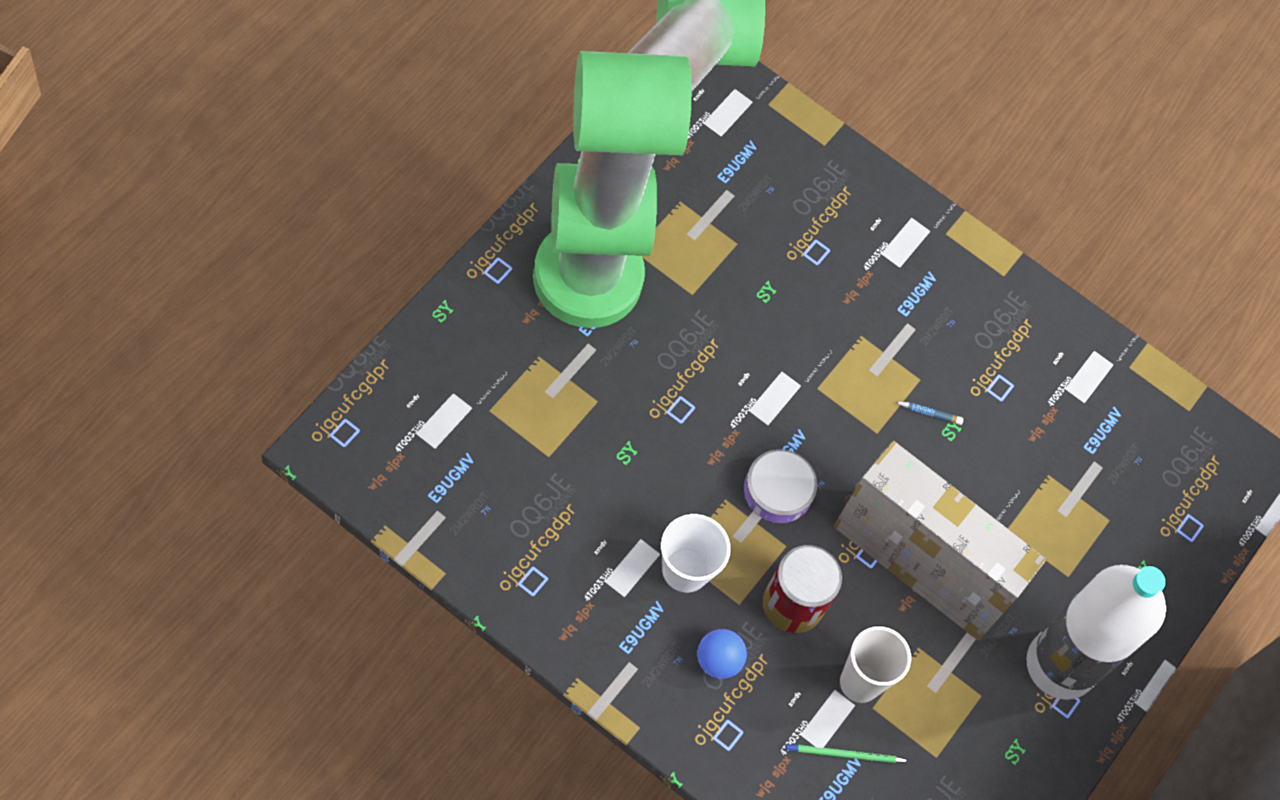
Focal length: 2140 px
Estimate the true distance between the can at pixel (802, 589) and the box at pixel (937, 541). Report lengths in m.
0.16 m
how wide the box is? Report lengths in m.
0.22 m
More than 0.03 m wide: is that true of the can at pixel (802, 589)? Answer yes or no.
Yes
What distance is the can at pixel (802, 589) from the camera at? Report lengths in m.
2.44 m
